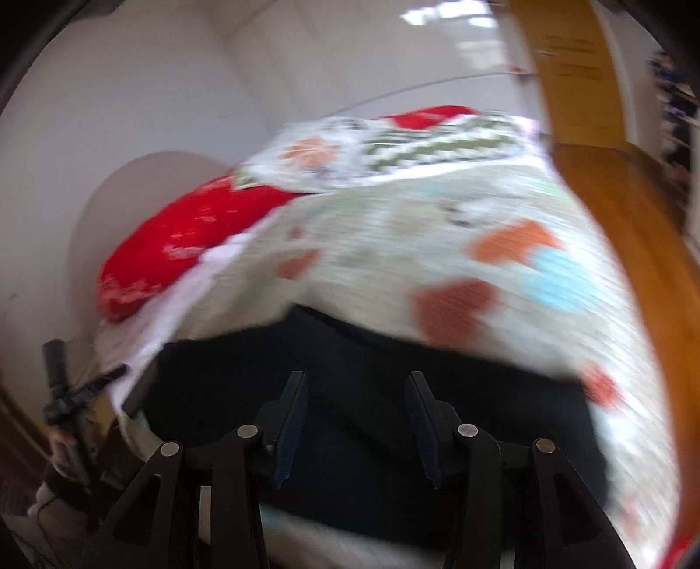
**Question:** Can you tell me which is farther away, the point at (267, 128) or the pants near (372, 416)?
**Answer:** the point at (267, 128)

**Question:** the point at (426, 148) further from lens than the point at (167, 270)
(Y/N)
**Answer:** N

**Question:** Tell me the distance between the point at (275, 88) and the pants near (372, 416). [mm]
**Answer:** 2656 mm

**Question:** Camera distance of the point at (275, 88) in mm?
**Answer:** 1727 mm

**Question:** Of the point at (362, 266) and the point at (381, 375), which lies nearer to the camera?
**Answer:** the point at (381, 375)

